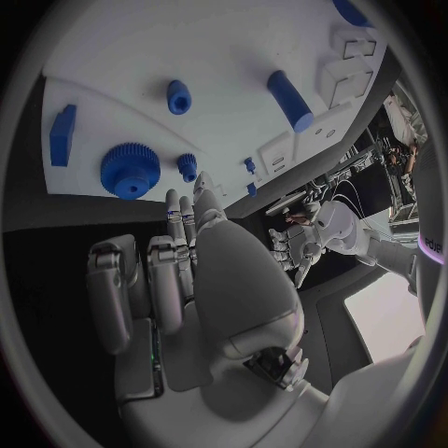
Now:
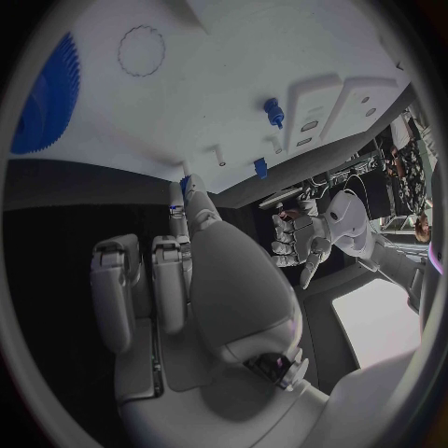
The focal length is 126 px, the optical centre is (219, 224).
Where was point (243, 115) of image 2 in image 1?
[232, 169]
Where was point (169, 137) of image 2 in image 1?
[193, 186]
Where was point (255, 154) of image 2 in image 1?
[246, 182]
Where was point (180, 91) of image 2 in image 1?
[199, 169]
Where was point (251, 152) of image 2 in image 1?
[242, 182]
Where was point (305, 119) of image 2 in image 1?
[272, 159]
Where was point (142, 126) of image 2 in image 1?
[180, 184]
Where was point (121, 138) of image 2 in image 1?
[169, 189]
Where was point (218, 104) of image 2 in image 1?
[218, 169]
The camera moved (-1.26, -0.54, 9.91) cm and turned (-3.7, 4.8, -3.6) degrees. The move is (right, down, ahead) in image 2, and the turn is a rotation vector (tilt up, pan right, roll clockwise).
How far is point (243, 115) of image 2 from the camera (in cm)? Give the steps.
In image 1: (232, 169)
Lens distortion: too large to triangulate
Estimated depth ≈ 9.8 cm
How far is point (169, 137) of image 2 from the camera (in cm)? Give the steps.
In image 1: (193, 186)
Lens distortion: too large to triangulate
Estimated depth ≈ 9.7 cm
